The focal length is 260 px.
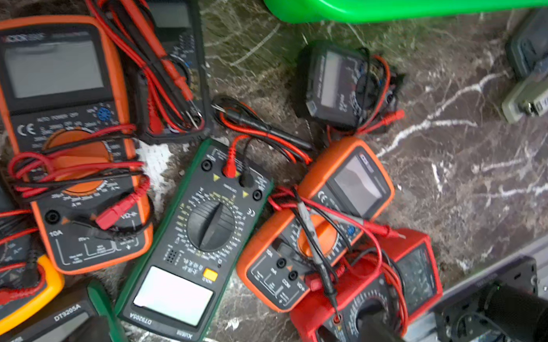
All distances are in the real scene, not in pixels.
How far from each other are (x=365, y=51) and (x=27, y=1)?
0.968ft

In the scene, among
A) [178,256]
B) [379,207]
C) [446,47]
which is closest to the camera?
[178,256]

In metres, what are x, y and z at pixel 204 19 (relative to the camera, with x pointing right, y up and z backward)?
(-0.066, 0.132, -0.244)

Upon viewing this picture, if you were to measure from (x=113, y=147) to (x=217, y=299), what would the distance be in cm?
15.6

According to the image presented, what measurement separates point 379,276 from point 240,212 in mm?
157

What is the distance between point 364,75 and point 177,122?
0.186 metres

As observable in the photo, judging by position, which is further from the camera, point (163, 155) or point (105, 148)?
point (163, 155)

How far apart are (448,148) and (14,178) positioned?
1.535ft

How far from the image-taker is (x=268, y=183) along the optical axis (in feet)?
0.834

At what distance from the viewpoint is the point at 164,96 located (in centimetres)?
18.1

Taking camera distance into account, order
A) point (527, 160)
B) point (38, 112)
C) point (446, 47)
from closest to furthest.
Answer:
point (38, 112) → point (446, 47) → point (527, 160)

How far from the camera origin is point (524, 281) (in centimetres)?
46.3

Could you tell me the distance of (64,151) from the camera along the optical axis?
159 mm

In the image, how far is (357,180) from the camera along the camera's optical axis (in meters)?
0.274

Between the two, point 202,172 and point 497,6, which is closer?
point 202,172

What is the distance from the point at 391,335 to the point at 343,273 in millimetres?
206

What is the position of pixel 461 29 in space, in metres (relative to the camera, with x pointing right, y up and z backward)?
(0.232, 0.167, -0.384)

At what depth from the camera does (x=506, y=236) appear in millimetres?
455

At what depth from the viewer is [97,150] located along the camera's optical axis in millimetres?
174

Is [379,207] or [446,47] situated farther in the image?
[446,47]

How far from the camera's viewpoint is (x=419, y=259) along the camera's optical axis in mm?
310

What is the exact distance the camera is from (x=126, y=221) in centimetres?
18.7

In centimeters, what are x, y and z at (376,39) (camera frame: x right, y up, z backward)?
(11.2, 13.9, -32.9)
